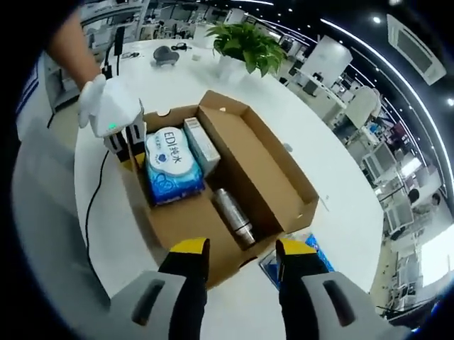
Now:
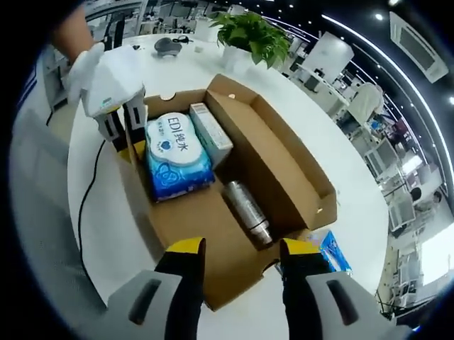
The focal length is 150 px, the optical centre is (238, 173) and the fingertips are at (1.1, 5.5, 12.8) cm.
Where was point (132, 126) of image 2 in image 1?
[133, 141]
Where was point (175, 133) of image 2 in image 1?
[170, 147]
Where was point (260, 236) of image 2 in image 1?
[245, 237]
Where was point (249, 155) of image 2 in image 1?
[234, 166]
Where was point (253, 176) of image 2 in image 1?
[238, 184]
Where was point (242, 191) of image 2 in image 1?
[228, 198]
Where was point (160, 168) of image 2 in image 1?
[158, 178]
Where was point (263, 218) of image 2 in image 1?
[247, 221]
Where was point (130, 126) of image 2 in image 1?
[132, 141]
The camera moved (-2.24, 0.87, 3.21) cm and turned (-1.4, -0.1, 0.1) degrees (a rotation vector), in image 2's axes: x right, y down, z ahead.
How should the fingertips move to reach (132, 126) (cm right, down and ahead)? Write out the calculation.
In image 1: (133, 141)
Lens distortion: too large to triangulate
Estimated depth ≈ 16.7 cm
Right of the camera ≈ -15.2 cm
Down from the camera ≈ -6.7 cm
Offset = (right, down, depth) - fingertips = (-15.2, -6.7, 16.7) - (1.1, 5.5, 12.8) = (-16.3, -12.2, 3.9) cm
Between the fingers? no
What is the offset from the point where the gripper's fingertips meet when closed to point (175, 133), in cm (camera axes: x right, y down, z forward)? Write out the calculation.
In image 1: (170, 147)
Lens distortion: too large to triangulate
Estimated depth ≈ 20.3 cm
Right of the camera ≈ -9.3 cm
Down from the camera ≈ -5.9 cm
Offset = (right, down, depth) - fingertips = (-9.3, -5.9, 20.3) - (1.1, 5.5, 12.8) = (-10.4, -11.4, 7.5) cm
Between the fingers? no
